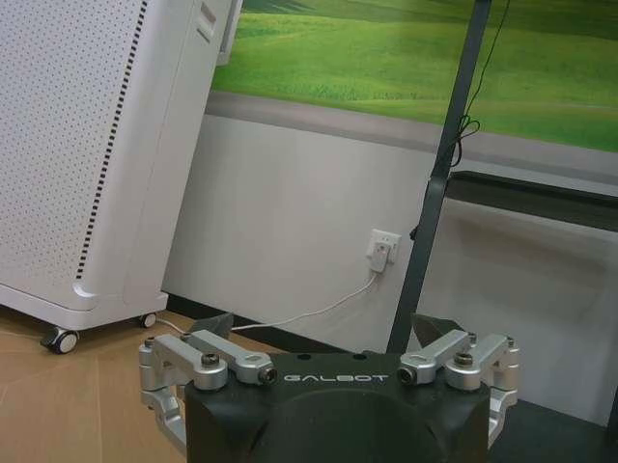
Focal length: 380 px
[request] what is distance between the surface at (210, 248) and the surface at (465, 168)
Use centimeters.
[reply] about 81.7 centimeters
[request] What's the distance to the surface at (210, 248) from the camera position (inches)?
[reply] about 49.0 inches
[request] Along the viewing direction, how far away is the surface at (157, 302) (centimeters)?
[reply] about 104.5 centimeters
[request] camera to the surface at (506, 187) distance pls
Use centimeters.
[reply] about 76.4 centimeters
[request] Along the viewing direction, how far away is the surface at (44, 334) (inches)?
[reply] about 33.7 inches
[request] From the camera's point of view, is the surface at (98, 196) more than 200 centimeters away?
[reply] no
